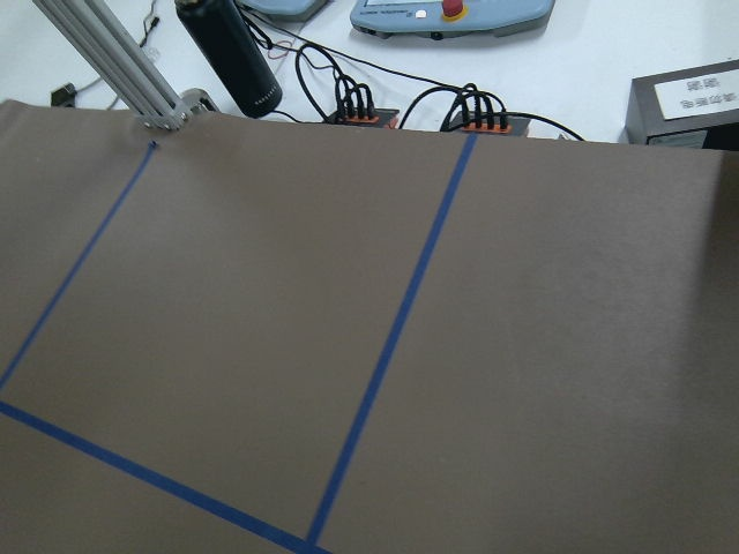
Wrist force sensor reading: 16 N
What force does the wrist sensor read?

16 N

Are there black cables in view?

Yes, there are

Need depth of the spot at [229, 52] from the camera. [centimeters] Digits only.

67

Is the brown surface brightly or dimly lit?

Rather dimly lit

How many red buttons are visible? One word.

One

